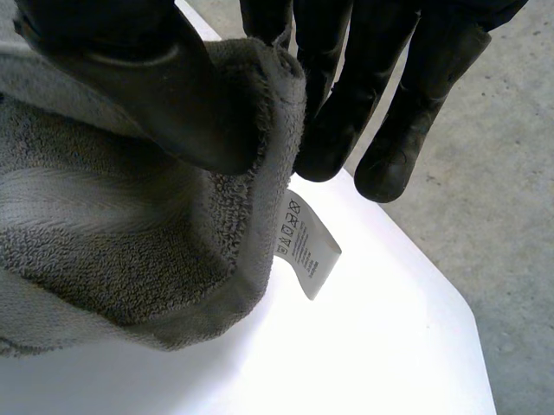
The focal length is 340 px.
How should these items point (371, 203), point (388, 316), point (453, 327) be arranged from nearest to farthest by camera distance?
1. point (388, 316)
2. point (453, 327)
3. point (371, 203)

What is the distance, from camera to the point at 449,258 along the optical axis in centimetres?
65.9

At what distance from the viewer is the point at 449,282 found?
668mm

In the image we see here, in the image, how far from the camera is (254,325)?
0.22m

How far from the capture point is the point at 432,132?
62.1cm

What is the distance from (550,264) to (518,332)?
0.15 metres

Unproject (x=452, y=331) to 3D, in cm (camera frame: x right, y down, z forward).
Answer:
(25.6, 18.2, 48.5)

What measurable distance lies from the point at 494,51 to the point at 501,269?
1.260 ft

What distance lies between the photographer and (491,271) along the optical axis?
24.97 inches

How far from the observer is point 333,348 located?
0.862ft

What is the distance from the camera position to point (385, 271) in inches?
17.90

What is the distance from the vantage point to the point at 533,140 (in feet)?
1.84

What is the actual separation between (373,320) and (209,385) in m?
0.21

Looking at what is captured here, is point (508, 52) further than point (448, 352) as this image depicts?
Yes

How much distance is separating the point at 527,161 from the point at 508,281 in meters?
0.22

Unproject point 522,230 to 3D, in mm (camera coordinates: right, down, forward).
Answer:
(441, 46, 599)

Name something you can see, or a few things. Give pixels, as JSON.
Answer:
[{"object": "small white care label", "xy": [307, 246]}]

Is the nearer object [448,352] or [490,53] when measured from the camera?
[448,352]
